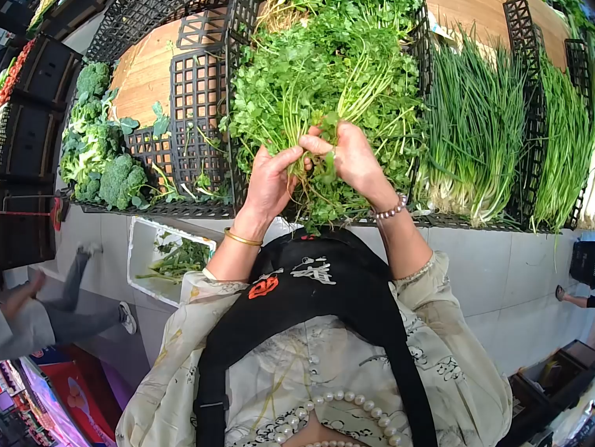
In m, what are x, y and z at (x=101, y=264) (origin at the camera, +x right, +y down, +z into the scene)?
(-1.569, 0.330, 1.442)

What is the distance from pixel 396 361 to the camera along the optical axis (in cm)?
18.0

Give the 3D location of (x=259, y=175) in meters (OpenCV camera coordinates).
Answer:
(-0.051, -0.065, 0.317)

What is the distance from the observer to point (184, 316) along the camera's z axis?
307mm

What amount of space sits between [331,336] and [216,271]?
0.207 metres

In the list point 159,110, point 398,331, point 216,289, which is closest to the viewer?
point 398,331

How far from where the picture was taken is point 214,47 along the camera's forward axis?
0.410 meters

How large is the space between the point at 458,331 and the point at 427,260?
0.120 meters

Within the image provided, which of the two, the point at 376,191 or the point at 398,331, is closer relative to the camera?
the point at 398,331

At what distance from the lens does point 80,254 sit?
1149mm

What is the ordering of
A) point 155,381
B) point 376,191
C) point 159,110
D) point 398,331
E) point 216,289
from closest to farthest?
point 155,381
point 398,331
point 376,191
point 216,289
point 159,110

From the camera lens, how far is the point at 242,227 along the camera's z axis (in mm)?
341

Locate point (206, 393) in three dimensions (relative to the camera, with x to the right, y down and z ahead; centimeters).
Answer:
(-7.6, 14.4, 15.7)

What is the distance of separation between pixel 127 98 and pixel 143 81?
0.075m

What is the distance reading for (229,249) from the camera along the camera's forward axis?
1.135 ft

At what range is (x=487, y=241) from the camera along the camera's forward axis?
1.246 metres

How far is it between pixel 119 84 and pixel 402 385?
0.878 meters

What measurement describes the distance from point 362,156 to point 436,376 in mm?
254

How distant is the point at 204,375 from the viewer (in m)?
0.176

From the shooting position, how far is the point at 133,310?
140.1 centimetres

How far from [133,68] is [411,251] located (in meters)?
0.766

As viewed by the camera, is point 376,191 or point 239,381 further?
point 376,191

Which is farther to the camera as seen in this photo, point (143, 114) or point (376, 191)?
point (143, 114)
